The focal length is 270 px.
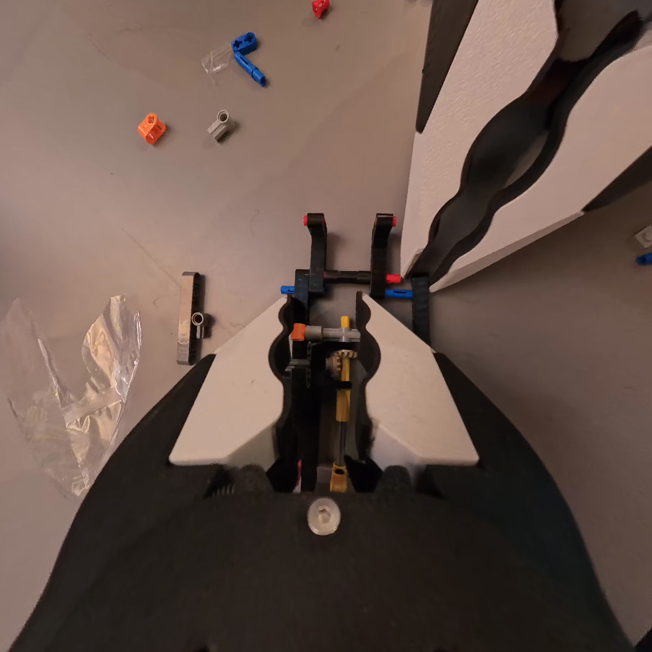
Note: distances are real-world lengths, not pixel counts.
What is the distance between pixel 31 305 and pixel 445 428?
0.254 metres

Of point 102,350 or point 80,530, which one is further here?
point 102,350

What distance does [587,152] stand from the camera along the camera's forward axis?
8.4 cm

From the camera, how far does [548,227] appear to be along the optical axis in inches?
3.96

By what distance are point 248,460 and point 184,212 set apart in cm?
16.1

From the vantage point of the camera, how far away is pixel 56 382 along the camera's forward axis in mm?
177

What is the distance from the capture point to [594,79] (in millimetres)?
76

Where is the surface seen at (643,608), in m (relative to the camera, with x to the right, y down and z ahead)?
(0.153, 0.136, 0.132)

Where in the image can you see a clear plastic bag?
(95, 406)

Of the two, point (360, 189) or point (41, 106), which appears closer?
point (360, 189)

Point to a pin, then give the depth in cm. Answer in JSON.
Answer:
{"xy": [200, 319], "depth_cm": 16.3}

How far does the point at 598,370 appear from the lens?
5.41 inches

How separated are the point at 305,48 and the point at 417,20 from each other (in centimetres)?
6.5

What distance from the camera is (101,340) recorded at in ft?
0.571

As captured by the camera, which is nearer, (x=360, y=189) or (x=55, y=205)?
(x=360, y=189)

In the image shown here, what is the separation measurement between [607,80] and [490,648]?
12.8 centimetres

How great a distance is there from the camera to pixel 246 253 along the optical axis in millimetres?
164

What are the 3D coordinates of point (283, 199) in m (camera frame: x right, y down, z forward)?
(-0.025, -0.075, 0.162)

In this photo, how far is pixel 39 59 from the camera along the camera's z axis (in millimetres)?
185
